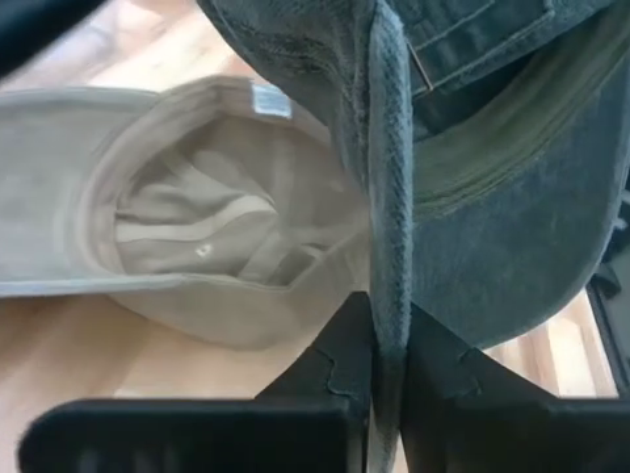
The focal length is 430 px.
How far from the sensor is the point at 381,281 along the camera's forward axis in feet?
0.26

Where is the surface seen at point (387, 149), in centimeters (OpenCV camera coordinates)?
(1.3, -1.5, 7.4)

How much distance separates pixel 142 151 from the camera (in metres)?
0.25

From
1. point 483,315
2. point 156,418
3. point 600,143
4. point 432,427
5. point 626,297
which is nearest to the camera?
point 156,418

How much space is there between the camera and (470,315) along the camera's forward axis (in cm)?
14.7

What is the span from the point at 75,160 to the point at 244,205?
0.321ft

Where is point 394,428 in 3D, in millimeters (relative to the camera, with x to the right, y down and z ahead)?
(16, 38, 83)

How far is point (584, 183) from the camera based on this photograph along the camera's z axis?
132mm

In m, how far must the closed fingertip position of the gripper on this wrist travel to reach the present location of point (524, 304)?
0.07

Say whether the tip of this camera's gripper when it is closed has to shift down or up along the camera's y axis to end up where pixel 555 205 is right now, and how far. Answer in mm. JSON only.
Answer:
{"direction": "up", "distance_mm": 30}

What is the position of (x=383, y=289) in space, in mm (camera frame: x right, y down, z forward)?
(13, 10, 78)

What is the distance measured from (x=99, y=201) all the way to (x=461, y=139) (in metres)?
0.21

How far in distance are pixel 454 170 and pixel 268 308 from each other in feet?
0.44

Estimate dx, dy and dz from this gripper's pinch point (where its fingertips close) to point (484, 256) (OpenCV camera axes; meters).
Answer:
(0.041, -0.013, 0.033)

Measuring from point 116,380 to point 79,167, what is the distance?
4.74 inches

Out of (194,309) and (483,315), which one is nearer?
(483,315)

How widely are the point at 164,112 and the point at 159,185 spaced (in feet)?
0.14

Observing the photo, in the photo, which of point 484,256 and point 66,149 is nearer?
point 484,256

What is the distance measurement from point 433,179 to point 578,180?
0.05 meters

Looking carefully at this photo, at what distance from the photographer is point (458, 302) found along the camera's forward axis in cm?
14.5

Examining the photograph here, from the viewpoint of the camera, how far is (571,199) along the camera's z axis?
0.14m

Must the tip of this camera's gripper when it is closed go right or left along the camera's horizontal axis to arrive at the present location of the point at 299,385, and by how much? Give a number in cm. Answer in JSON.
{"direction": "left", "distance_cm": 1.9}

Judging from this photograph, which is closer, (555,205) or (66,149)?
(555,205)

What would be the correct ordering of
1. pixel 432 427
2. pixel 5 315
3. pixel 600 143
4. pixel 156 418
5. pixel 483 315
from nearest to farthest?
pixel 156 418 → pixel 432 427 → pixel 600 143 → pixel 483 315 → pixel 5 315

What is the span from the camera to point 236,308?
222 mm

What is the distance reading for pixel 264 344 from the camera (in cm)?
24.5

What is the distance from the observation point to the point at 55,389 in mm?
206
